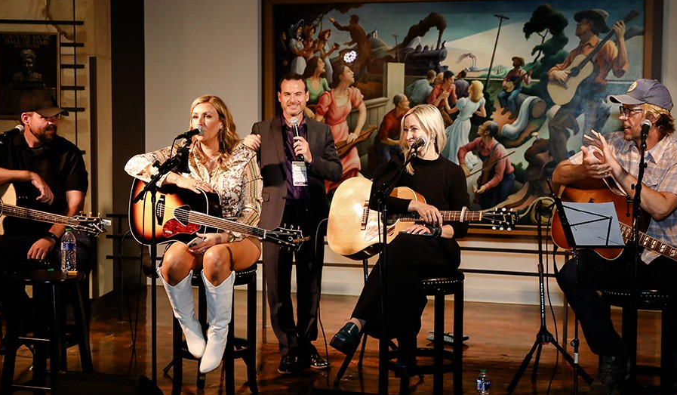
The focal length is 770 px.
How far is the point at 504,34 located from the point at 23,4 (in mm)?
4160

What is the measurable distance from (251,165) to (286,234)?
57cm

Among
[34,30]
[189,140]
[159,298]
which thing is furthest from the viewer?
[159,298]

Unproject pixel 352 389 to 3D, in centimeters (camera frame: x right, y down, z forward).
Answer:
(8, 115, 463)

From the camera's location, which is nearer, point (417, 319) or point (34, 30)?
point (417, 319)

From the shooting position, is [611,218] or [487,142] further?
[487,142]

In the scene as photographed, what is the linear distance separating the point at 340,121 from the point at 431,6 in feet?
4.46

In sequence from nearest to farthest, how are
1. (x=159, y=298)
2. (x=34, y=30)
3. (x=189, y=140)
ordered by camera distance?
1. (x=189, y=140)
2. (x=34, y=30)
3. (x=159, y=298)

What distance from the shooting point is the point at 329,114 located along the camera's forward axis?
24.2 feet

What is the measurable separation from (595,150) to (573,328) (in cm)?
244

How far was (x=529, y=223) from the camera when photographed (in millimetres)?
7053

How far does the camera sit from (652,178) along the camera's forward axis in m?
4.55

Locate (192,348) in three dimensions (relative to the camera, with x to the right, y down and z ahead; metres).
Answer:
(-0.81, 0.83, 4.25)

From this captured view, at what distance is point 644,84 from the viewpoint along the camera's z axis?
4580 millimetres

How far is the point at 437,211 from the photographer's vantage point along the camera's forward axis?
171 inches

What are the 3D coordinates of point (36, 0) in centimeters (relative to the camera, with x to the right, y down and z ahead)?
(-250, -163, 631)

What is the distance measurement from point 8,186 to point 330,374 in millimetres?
2476

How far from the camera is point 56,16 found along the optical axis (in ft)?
20.8

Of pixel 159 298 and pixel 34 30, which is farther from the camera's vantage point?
pixel 159 298

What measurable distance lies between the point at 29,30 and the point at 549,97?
4.51m

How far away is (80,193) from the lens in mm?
5193

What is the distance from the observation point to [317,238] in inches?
210

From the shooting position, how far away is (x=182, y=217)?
437 centimetres
